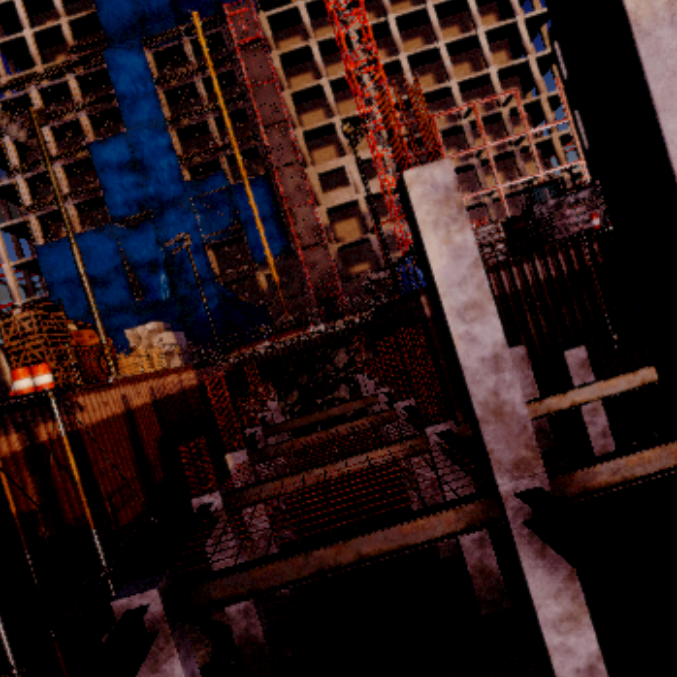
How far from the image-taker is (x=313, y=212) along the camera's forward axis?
194 feet

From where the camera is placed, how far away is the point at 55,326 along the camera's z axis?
66.1 feet

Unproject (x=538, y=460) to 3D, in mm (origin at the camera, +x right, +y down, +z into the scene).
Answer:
(2413, 1506, 7713)

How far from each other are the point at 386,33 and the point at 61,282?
138ft

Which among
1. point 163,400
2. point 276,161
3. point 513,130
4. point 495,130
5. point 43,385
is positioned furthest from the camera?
point 495,130

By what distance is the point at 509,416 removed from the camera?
770cm

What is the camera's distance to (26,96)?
203 ft

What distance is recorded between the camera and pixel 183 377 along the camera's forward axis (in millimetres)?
32720

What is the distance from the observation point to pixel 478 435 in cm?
793

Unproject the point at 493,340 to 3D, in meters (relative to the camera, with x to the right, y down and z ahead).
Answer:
(1.86, 0.04, 7.70)

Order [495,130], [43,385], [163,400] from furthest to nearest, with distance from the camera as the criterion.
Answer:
[495,130], [163,400], [43,385]

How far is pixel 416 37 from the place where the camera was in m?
66.8

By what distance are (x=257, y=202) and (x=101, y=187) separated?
49.9 ft

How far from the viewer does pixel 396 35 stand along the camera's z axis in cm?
6259

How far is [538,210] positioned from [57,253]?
1801 inches

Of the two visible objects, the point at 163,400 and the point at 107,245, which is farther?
the point at 107,245

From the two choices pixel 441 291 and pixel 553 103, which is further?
pixel 553 103

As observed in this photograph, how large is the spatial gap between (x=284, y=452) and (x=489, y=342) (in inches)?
397

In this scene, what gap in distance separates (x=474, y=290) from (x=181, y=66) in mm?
67096

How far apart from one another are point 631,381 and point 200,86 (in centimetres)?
5849

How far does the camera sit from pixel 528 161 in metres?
67.2

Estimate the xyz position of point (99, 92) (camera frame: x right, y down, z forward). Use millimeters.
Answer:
(-25600, -26141, 65372)

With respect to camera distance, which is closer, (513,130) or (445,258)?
(445,258)
